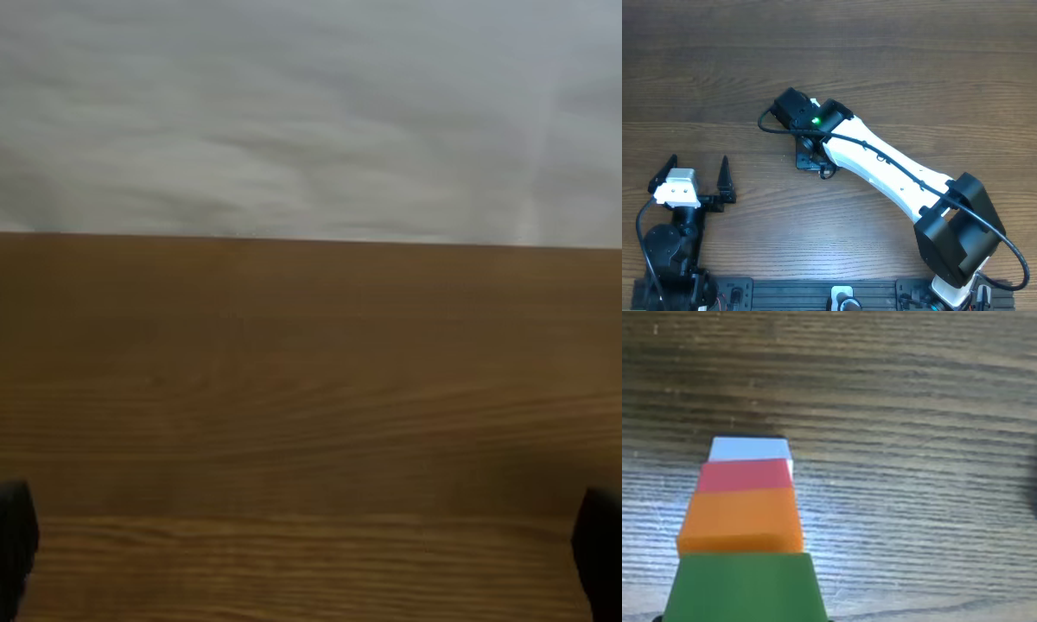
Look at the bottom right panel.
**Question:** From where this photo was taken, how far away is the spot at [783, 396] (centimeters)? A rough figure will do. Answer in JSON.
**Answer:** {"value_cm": 17}

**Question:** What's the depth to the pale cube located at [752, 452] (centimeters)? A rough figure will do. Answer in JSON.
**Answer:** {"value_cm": 15}

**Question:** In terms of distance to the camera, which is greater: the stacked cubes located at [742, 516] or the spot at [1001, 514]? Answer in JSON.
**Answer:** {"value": "spot at [1001, 514]"}

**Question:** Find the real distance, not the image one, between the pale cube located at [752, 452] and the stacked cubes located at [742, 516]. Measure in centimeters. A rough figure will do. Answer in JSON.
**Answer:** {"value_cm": 5}

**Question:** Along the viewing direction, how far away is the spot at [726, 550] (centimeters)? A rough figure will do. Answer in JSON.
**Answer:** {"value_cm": 10}

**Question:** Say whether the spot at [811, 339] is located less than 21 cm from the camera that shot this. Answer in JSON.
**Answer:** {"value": true}

